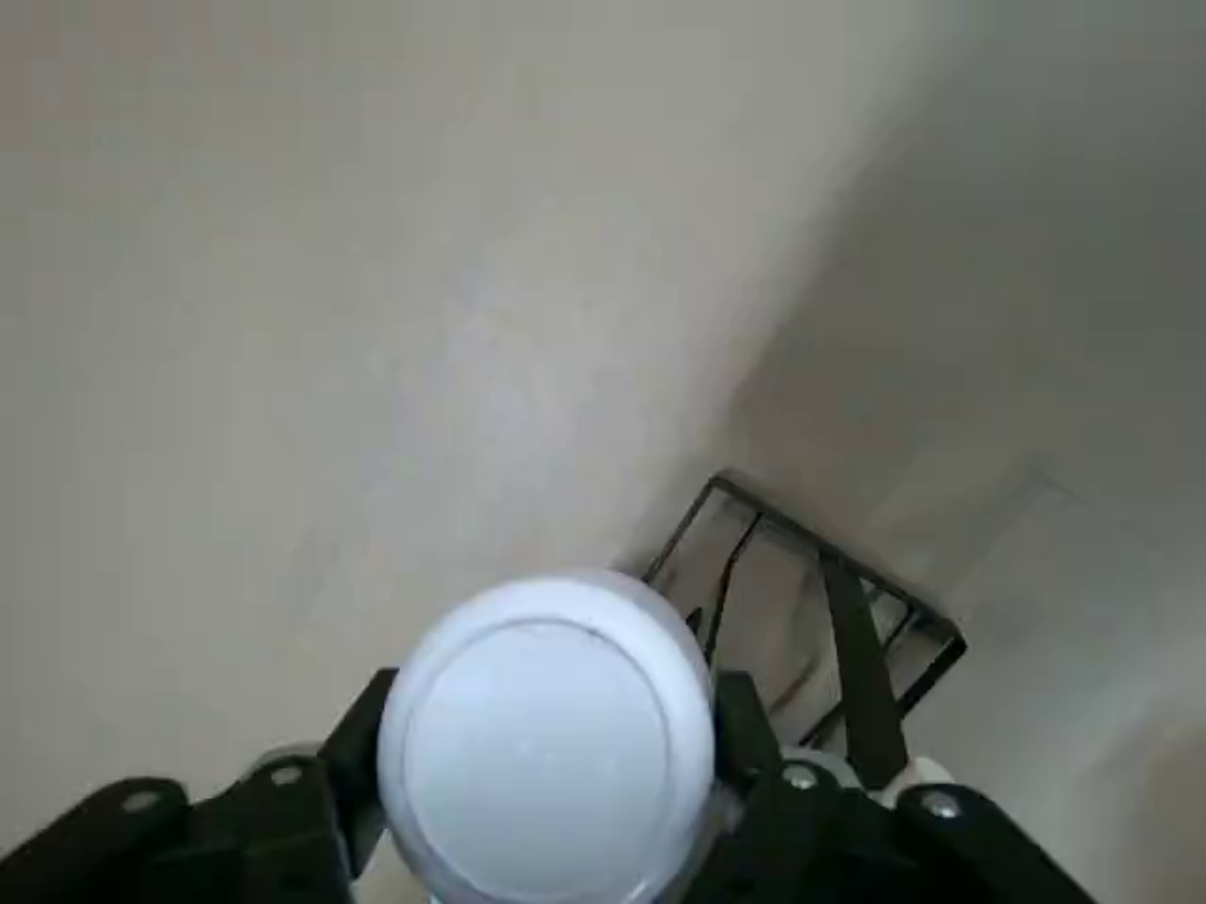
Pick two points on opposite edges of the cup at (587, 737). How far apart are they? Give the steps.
Actual size ~ 5.6 cm
Edges: (379, 737), (713, 737)
Apparent size = 713 - 379 = 334 px
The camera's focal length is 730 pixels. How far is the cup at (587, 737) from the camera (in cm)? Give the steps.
Distance from the camera = focal length * actual size / apparent size = 730 * 5.6 / 334 = 12.2 cm
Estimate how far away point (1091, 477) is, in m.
0.301
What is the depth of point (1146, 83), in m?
0.269
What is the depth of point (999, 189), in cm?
28.5
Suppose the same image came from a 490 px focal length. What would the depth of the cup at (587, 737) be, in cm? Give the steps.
Distance from the camera = focal length * actual size / apparent size = 490 * 5.6 / 334 = 8.2 cm
